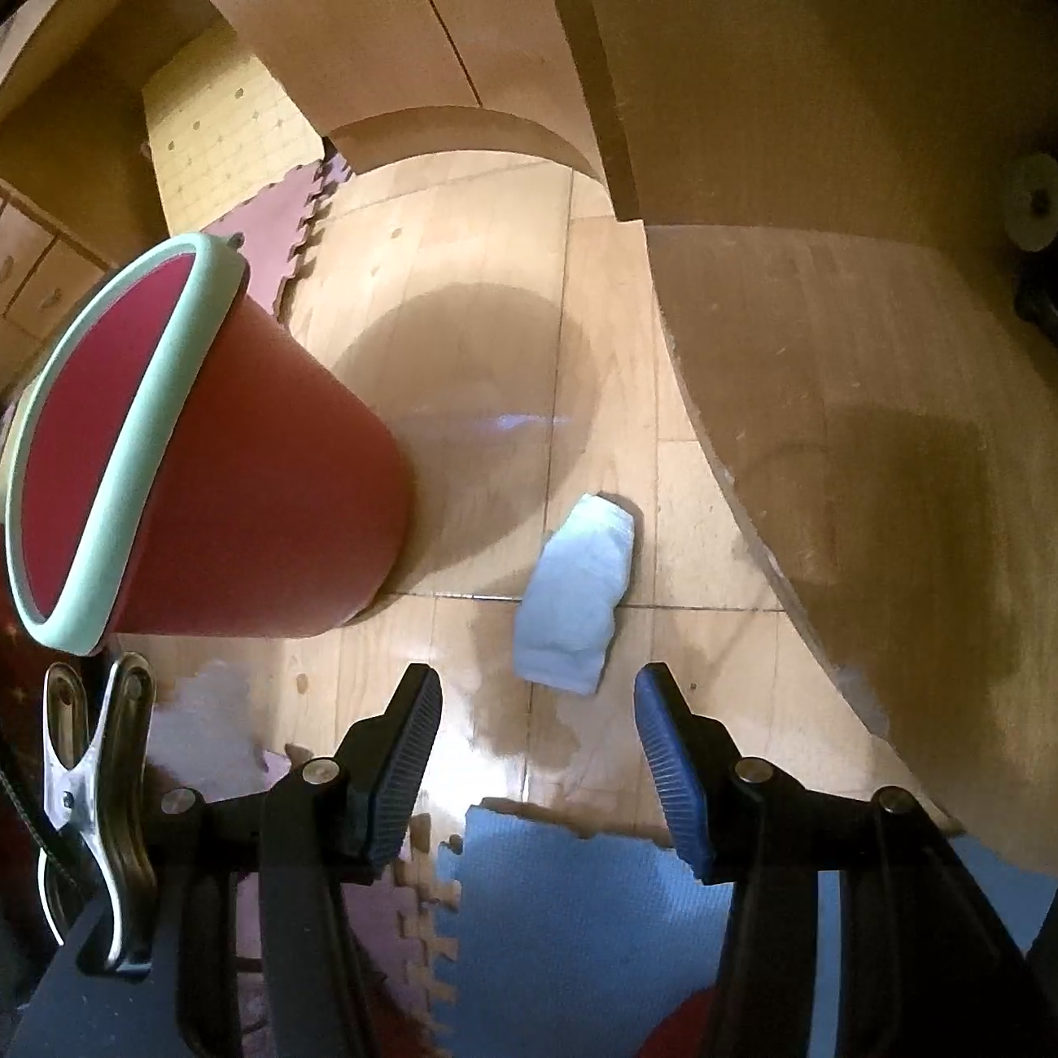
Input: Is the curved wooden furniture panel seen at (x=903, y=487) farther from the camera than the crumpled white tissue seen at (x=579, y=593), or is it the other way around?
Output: crumpled white tissue
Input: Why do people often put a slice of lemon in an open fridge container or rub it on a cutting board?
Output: Lemon helps to reduce unpleasant smells.
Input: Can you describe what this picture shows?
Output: A two-fingered black gripper reaches toward a crumpled whitish item on a light wooden floor, with a red bin, wooden furniture and foam mats around it.
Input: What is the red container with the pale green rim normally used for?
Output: Holding trash
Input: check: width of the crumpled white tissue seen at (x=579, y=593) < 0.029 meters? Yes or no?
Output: no
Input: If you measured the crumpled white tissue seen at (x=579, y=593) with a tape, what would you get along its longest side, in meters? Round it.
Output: 0.13
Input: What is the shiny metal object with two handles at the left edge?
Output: A metal spring clamp
